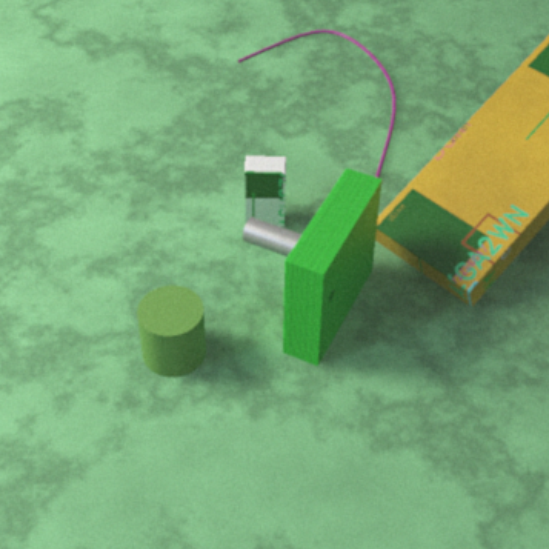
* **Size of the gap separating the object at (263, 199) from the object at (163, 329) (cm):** 9.8 centimeters
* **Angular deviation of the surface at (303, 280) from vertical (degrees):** 0 degrees
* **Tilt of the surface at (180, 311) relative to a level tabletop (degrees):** 0 degrees
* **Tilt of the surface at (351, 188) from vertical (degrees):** 90 degrees
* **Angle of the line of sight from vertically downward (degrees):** 43 degrees
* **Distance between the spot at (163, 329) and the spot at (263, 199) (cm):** 13.8 centimeters
